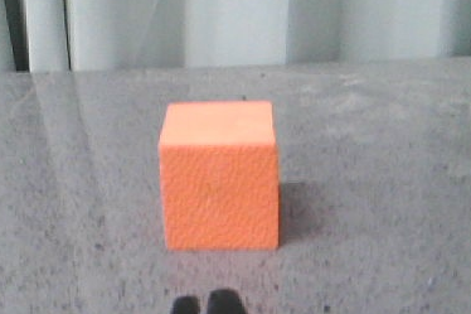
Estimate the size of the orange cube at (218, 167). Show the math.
Real size ≈ 8.2 cm
Opposite edges: (218, 102), (218, 247)
Size in the image = 247 − 102 = 145 px
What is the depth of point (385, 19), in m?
0.647
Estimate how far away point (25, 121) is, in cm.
52.4
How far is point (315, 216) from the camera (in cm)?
35.6
